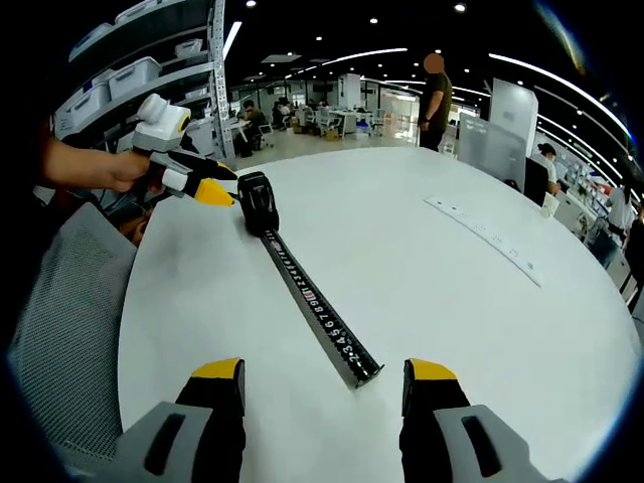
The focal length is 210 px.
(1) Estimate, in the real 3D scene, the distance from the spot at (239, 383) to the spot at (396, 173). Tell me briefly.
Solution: Looks like 56.1 centimeters.
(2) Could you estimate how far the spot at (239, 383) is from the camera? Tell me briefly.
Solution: Depth: 8.2 centimeters.
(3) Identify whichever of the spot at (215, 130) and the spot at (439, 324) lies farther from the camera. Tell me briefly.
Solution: Farther: the spot at (215, 130)
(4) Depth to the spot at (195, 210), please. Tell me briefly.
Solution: 40.7 centimeters or so.
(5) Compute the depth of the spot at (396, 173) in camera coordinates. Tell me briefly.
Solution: Looks like 51.1 centimeters.
